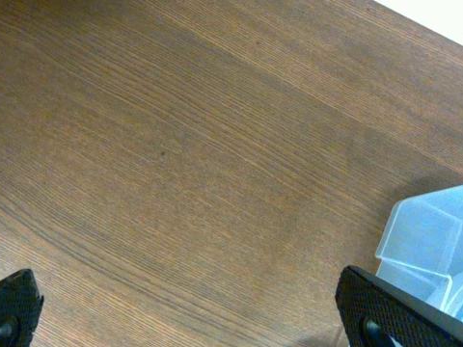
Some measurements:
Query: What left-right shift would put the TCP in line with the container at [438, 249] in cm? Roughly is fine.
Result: 26 to the right
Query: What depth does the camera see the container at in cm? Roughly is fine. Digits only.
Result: 32
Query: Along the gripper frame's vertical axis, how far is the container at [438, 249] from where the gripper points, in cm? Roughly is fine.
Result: 14 down
